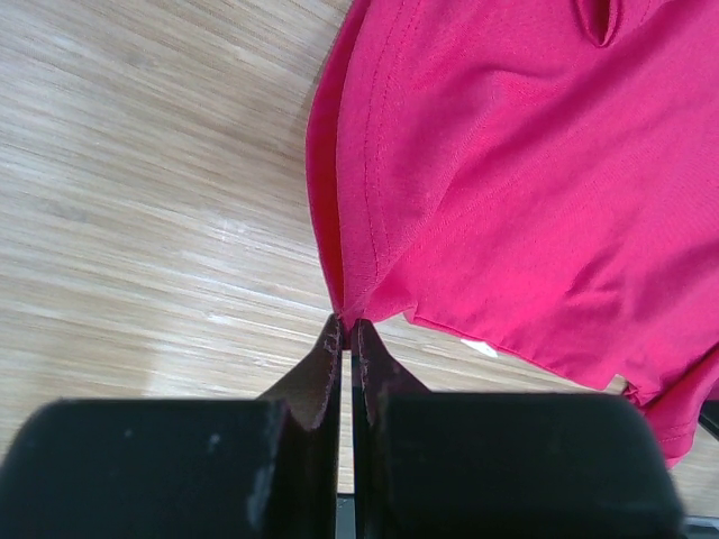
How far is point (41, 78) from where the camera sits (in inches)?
6.30

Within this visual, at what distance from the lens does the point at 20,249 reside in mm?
183

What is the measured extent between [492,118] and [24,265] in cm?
21.7

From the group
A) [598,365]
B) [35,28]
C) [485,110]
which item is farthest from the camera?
[598,365]

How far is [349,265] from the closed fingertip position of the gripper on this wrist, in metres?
0.03

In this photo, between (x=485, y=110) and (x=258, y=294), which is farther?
(x=258, y=294)

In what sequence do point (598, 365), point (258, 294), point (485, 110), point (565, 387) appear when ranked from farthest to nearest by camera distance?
point (565, 387) → point (598, 365) → point (258, 294) → point (485, 110)

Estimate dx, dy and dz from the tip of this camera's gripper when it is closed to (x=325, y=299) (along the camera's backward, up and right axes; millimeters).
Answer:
(-87, 4, -15)

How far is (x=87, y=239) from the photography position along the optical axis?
0.619 feet

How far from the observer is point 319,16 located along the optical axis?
176mm

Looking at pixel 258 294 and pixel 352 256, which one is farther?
pixel 258 294

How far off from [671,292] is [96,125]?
34.0 centimetres

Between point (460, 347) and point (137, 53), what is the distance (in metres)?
0.23

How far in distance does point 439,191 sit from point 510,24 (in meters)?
0.08

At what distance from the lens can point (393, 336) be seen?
0.26 meters

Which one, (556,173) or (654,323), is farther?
(654,323)

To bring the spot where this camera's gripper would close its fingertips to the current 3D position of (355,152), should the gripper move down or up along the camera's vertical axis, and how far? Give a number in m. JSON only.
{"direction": "up", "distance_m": 0.068}

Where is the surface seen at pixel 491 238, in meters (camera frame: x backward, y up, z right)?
(-0.238, 0.018, 0.071)

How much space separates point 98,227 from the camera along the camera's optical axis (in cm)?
18.8

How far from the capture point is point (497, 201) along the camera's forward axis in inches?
9.01

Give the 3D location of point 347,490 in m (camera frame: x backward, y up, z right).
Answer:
(-0.089, -0.044, -0.003)

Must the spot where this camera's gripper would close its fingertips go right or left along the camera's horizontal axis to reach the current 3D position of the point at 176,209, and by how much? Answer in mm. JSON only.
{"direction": "left", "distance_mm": 78}

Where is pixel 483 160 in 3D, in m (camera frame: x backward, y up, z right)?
(-0.214, 0.055, 0.060)

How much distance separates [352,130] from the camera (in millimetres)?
181

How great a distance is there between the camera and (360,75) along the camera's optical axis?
0.18 m

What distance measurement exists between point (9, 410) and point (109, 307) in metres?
0.07
